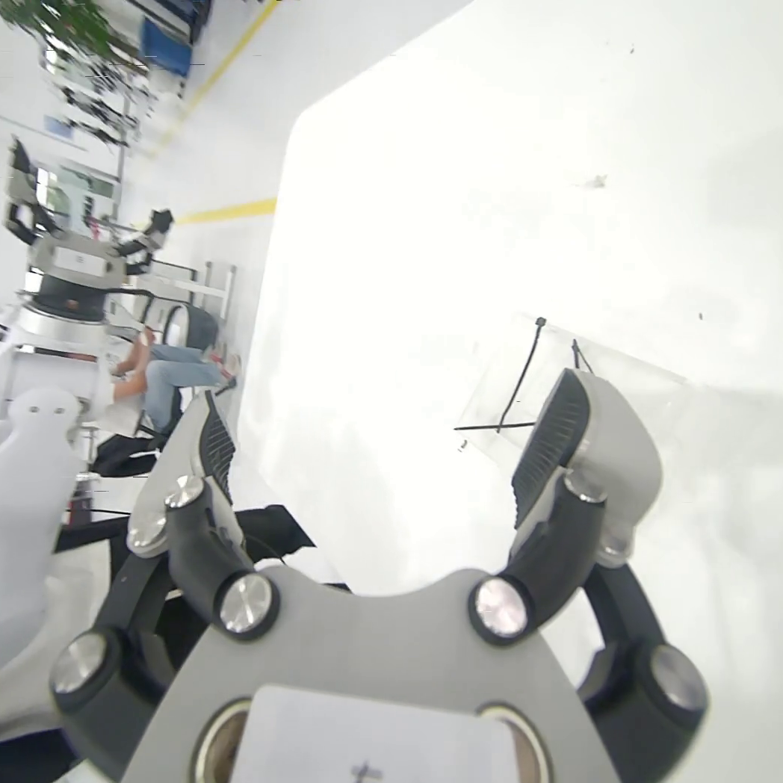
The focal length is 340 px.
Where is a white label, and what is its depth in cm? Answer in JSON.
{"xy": [303, 738], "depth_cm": 4.3}
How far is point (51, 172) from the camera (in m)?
4.788
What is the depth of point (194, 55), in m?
4.034
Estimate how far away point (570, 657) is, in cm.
20.3
